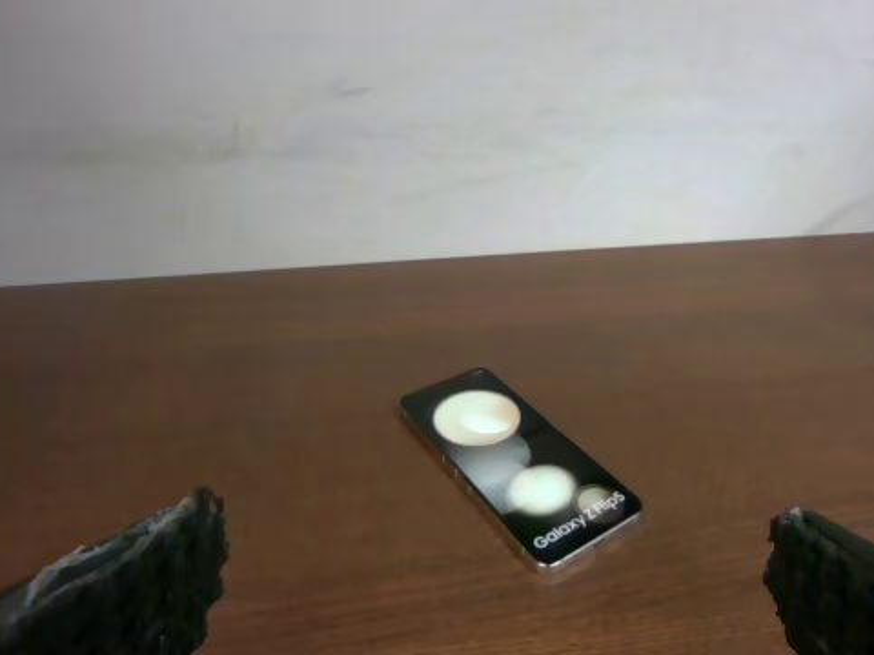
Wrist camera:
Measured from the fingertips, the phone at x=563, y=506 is 23 cm away.
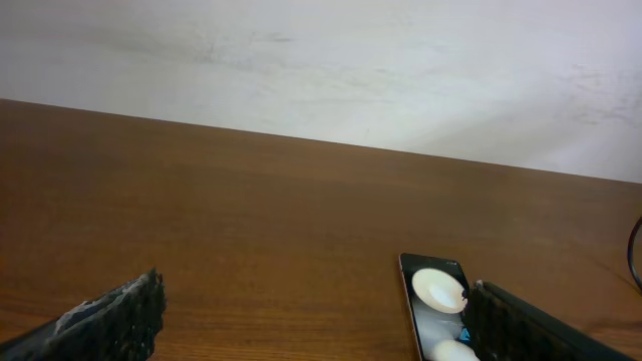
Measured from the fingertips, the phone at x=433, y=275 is 28 cm away.
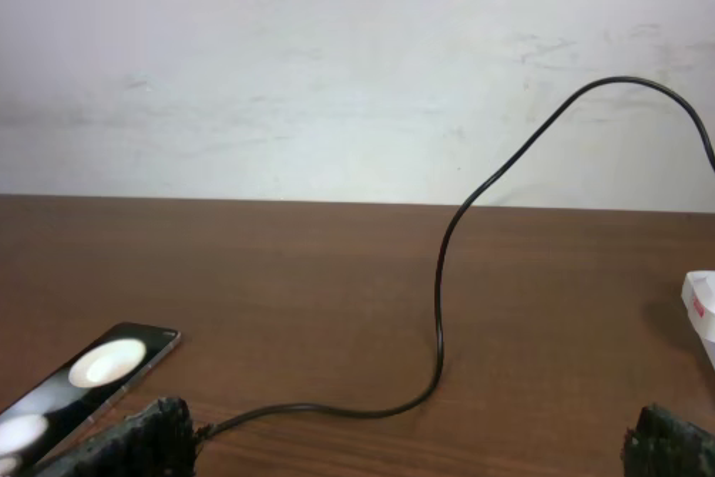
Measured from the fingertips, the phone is 36 cm away.
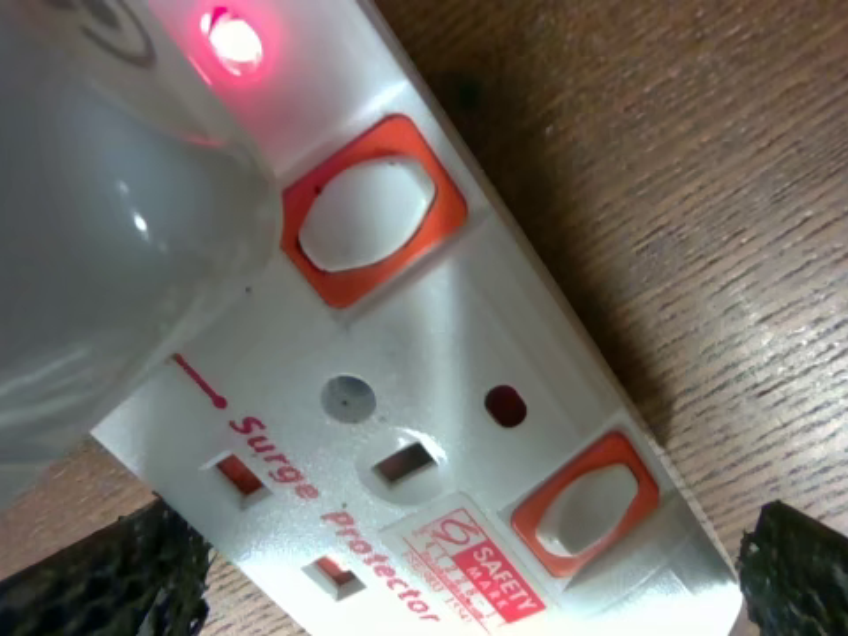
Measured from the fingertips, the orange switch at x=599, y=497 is 2 cm away.
